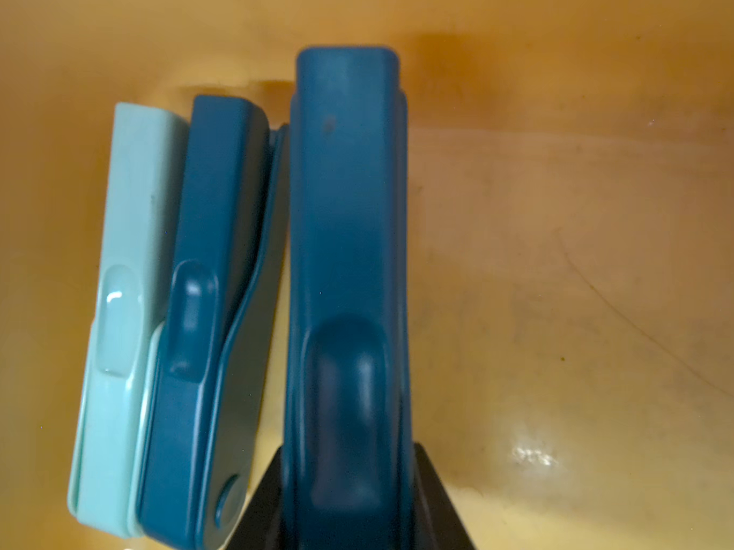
Is the pale green pruning pliers at (124, 301) or the surface at (632, 9) the nearer one? Answer: The surface at (632, 9).
Based on this photo, what's the distance between the pale green pruning pliers at (124, 301) and the surface at (88, 489)? No need to be exact. Spell it out. Answer: Sixty-four millimetres.
Depth to the surface at (79, 236), please. No need to be exact. Spell it out. Answer: One hundred twenty-seven millimetres.
Under 70 millimetres from the camera, the surface at (221, 30)? (yes/no) Answer: No.
What distance separates the surface at (88, 489) from the camera? No need to be exact. Spell it out. Answer: One hundred twenty-five millimetres.
the depth at the surface at (720, 333)? No need to be exact. Spell it out. Answer: One hundred eighteen millimetres.
How far away does the surface at (591, 543) sit from the point where this was shot? No need to be exact. Spell it out. Answer: One hundred twenty-seven millimetres.
How much is the distance from the surface at (97, 304) to the surface at (632, 9)? No need to be exact. Spell it out. Answer: One hundred sixty-nine millimetres.
